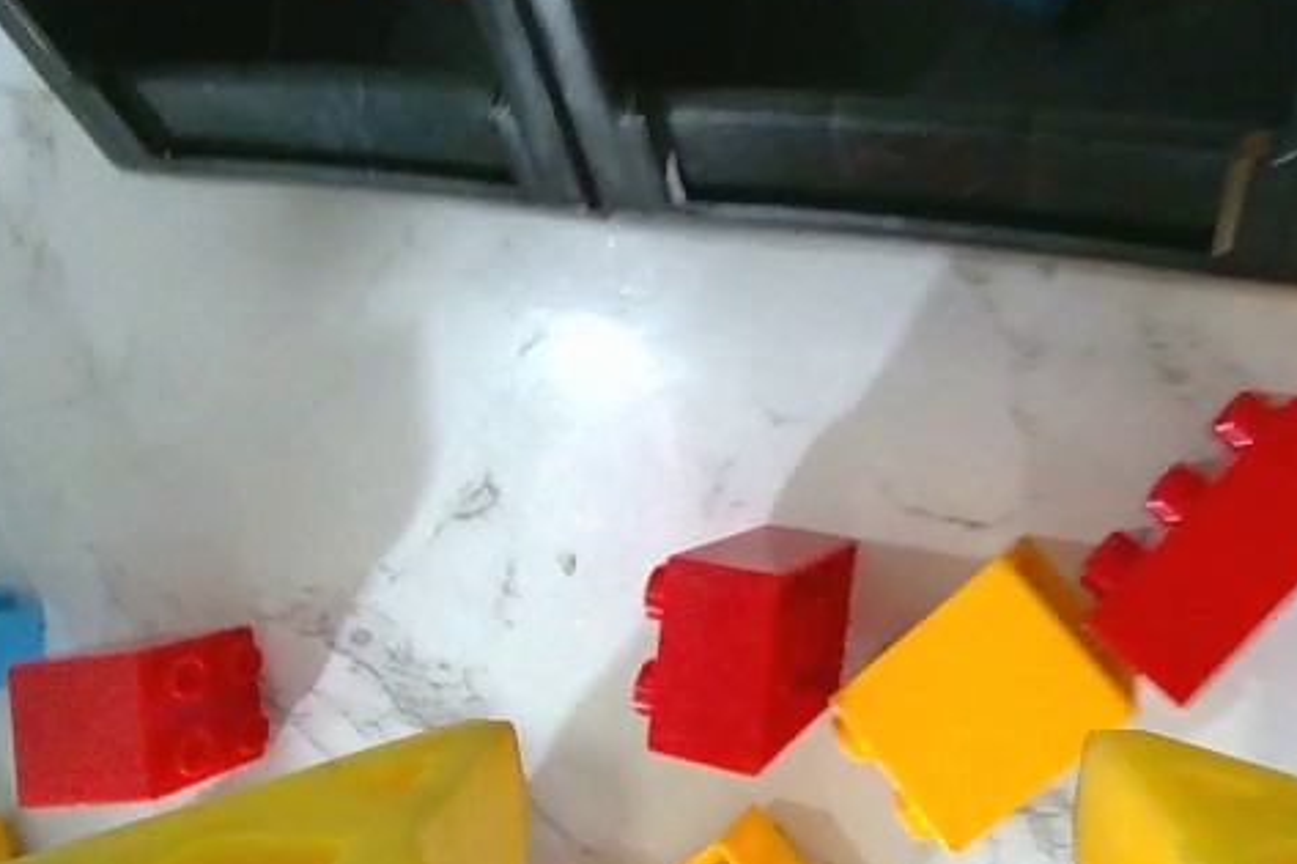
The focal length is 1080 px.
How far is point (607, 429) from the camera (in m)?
0.229
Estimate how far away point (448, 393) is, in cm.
24.1
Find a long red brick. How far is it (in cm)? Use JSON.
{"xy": [1240, 536], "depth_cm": 16.1}
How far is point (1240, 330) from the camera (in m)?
0.191
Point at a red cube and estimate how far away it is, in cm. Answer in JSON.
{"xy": [741, 645], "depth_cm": 16.7}
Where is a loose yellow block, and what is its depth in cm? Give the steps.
Pixel: (983, 692)
Edges: (921, 617), (1051, 780)
Size in pixels = sqrt((1051 - 921)^2 + (780 - 617)^2) = 208 px
Physical size ≈ 3.2 cm
Distance = focal length * physical size / size in pixels = 1080 * 3.2 / 208 = 16.6 cm
